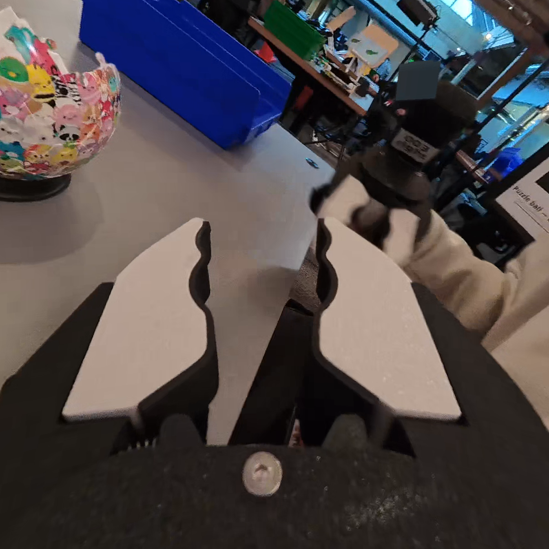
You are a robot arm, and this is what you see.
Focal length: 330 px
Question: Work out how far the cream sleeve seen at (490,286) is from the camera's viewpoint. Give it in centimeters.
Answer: 38.9

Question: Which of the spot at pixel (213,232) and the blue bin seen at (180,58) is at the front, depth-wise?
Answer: spot at pixel (213,232)

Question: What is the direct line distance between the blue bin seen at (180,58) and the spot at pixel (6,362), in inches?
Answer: 16.3

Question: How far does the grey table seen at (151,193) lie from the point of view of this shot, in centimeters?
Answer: 32.0

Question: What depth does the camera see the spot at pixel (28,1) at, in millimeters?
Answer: 429

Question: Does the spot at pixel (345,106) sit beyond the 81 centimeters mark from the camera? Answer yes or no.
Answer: yes

